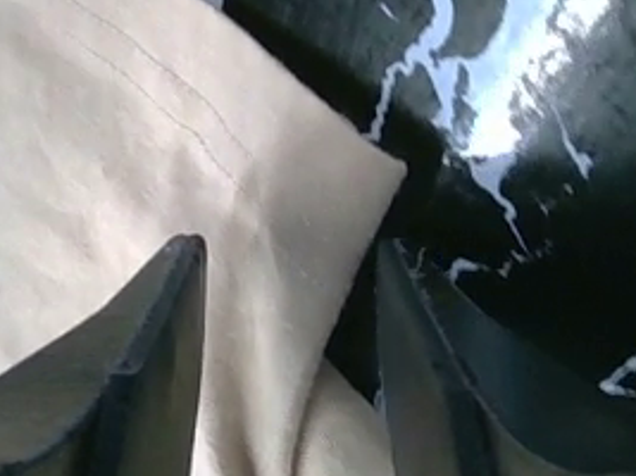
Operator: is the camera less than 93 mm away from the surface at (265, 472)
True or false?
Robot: False.
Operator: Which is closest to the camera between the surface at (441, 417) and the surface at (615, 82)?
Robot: The surface at (441, 417).
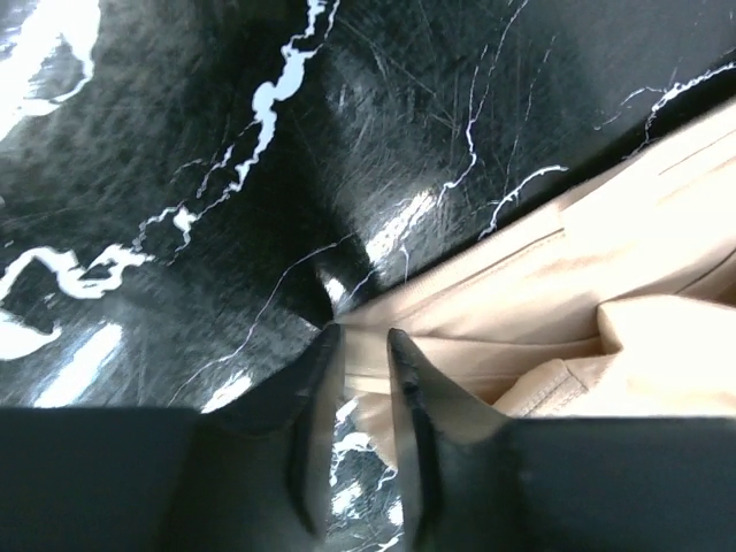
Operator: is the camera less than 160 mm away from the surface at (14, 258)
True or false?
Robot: True.
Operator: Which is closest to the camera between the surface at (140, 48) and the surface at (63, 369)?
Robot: The surface at (140, 48).
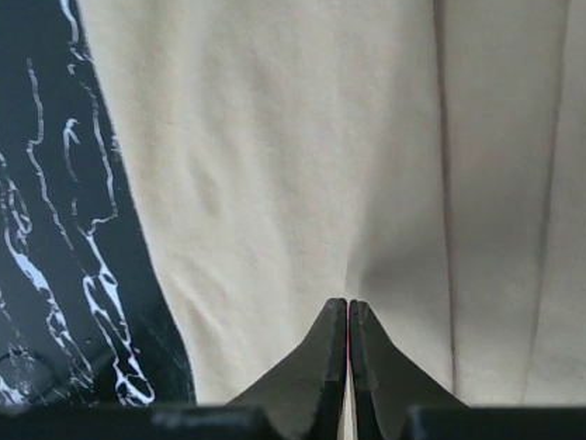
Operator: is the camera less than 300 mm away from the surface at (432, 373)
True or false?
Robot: True.
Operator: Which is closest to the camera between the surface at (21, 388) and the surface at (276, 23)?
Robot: The surface at (276, 23).
